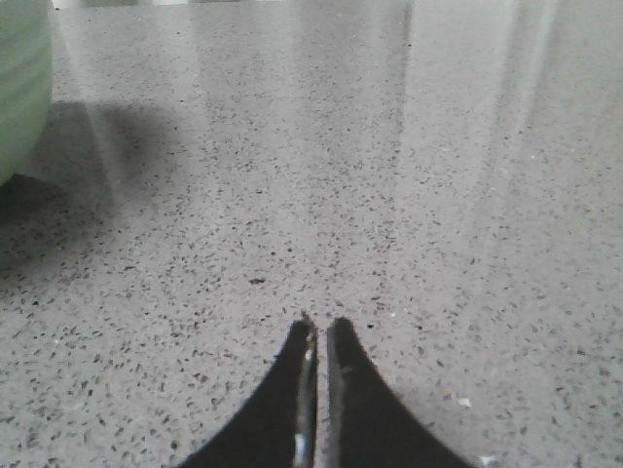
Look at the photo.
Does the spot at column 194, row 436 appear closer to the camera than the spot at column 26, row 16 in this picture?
yes
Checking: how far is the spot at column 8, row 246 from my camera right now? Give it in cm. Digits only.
21.4
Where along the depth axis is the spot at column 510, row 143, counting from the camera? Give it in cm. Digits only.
28.2
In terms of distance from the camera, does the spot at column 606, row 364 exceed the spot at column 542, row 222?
no
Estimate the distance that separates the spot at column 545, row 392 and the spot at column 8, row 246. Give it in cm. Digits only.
22.2
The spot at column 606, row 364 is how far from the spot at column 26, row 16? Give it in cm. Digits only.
24.7
